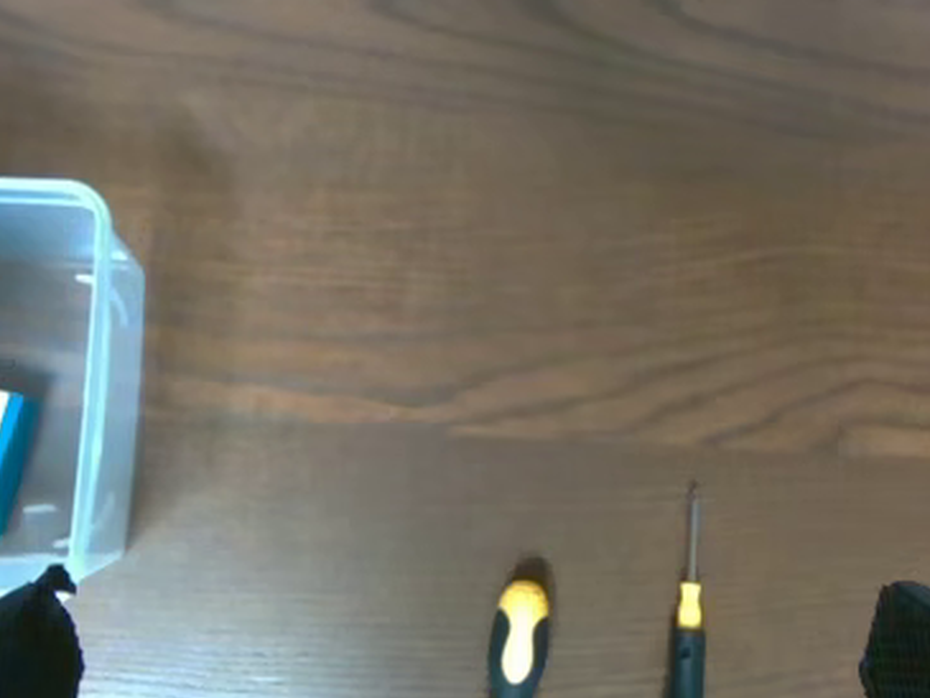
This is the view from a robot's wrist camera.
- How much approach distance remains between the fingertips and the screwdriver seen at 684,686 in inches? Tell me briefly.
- The screwdriver seen at 684,686: 9.7 in.
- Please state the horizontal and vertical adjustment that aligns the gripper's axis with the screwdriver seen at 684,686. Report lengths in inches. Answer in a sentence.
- That's 4.5 in right and 10.5 in down.
